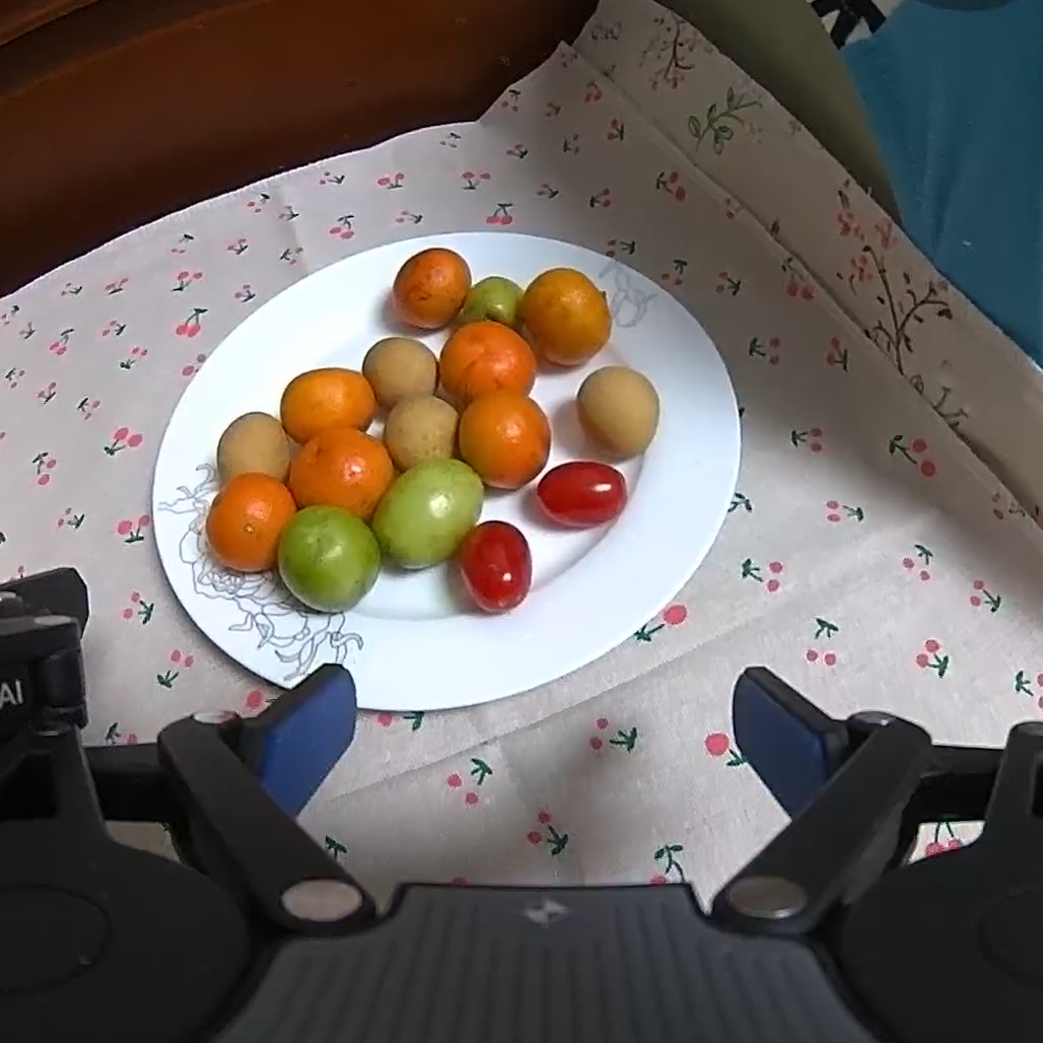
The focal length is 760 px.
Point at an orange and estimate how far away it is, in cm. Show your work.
Position in the image: (340, 474)
Edge pixels: (292, 460), (393, 481)
Size in pixels = sqrt((393 - 292)**2 + (481 - 460)**2) = 103 px
True size ~ 3.3 cm
Depth = focal length * true size / size in pixels = 760 * 3.3 / 103 = 24.3 cm
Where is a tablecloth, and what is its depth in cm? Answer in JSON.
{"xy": [857, 530], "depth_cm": 22.9}
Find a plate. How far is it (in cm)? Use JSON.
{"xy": [655, 569], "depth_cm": 21.6}
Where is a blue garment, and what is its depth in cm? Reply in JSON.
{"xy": [1041, 73], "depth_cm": 12.9}
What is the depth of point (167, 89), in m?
0.332
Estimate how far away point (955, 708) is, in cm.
19.2
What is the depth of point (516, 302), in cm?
26.8
